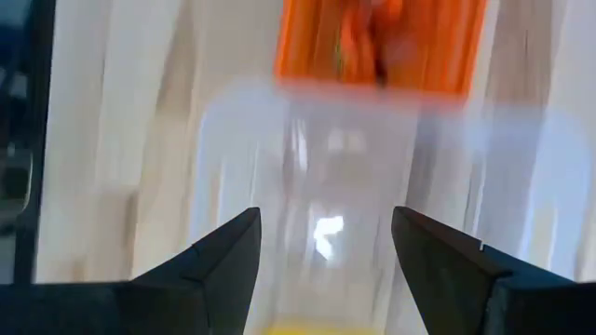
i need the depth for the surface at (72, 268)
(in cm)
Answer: 27.0
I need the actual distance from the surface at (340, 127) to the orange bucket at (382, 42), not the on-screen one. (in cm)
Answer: 6.6
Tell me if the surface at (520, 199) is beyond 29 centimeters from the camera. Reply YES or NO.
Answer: NO
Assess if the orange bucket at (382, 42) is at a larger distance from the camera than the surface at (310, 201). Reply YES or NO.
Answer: NO
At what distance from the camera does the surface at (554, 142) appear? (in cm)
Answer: 21.8
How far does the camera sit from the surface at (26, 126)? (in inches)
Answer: 10.2
